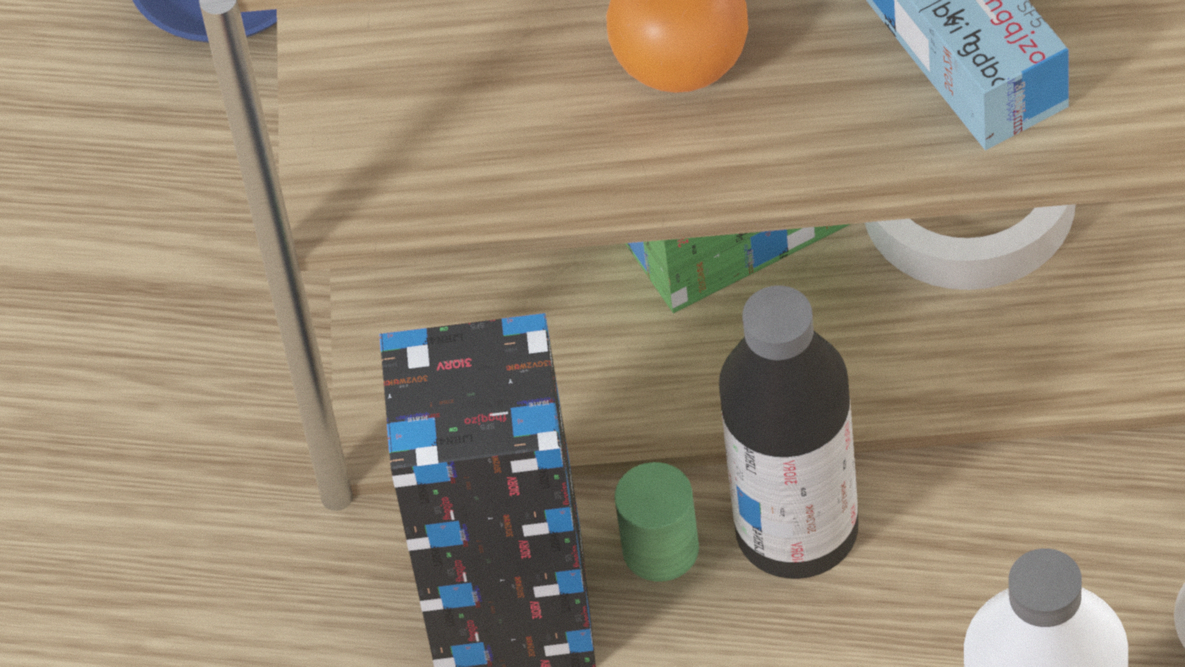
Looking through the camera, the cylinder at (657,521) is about 2.19 m away.
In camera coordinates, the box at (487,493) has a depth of 2.08 m.
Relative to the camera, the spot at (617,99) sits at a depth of 2.14 m.
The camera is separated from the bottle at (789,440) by 2.13 m.
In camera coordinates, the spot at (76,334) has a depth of 2.33 m.
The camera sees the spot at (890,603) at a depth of 2.21 m.
